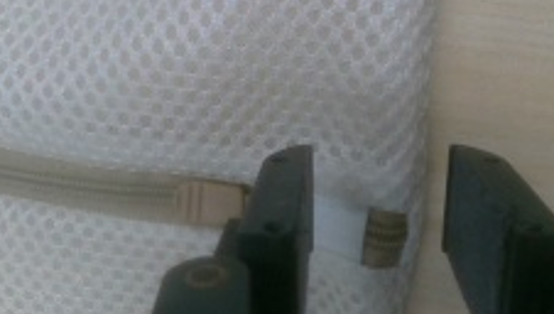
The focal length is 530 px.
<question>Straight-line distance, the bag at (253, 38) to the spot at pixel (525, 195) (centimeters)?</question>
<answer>It comes to 5.9 cm.</answer>
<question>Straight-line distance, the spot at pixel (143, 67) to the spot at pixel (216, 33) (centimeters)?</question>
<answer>It comes to 1.9 cm.</answer>
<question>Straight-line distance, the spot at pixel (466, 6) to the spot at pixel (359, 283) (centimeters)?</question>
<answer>It comes to 6.9 cm.</answer>
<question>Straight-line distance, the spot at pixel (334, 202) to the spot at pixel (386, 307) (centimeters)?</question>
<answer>It comes to 2.6 cm.</answer>
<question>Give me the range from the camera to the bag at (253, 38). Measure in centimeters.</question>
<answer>That's 10.7 cm.</answer>
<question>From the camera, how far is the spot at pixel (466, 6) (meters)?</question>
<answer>0.122 m or so.</answer>
